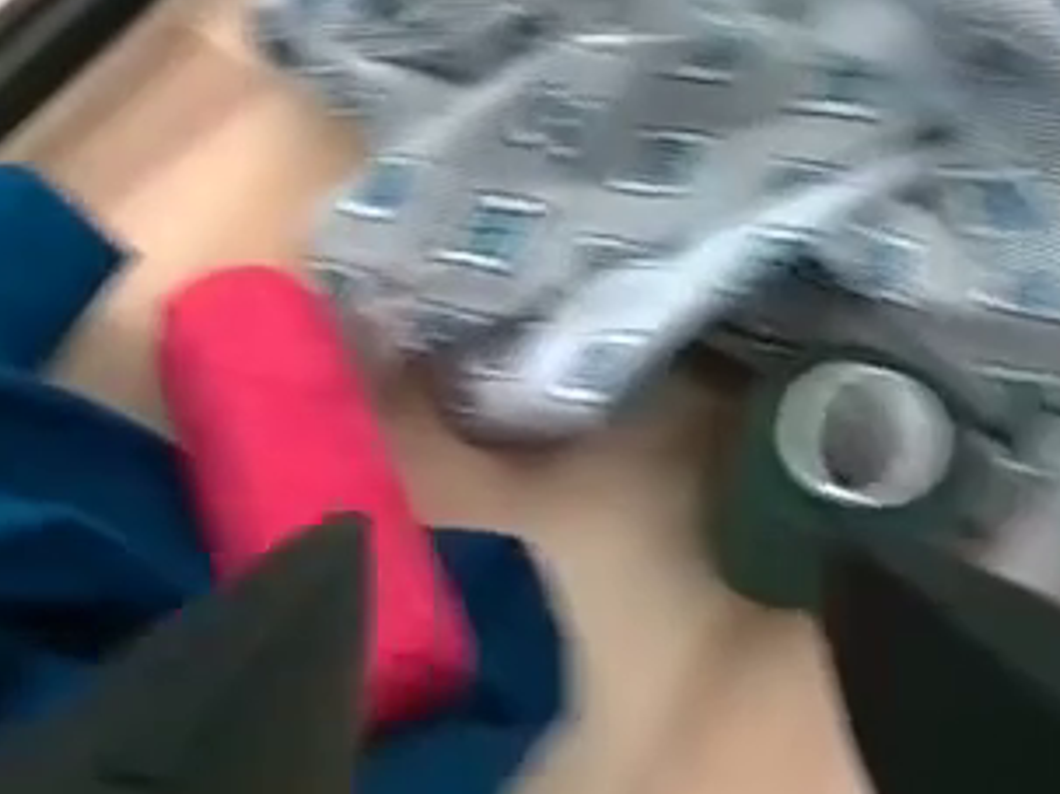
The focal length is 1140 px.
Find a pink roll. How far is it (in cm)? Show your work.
Location: (302, 470)
Edges: (205, 541), (389, 462)
Size in pixels = √((389 − 205)² + (541 − 462)²) = 200 px
Physical size ≈ 4.2 cm
Depth = focal length × physical size / size in pixels = 1140 × 4.2 / 200 = 23.9 cm
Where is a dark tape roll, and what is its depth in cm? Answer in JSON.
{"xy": [858, 445], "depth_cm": 23.3}
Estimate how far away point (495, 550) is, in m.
0.260
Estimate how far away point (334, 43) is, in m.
0.289
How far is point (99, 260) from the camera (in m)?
0.269
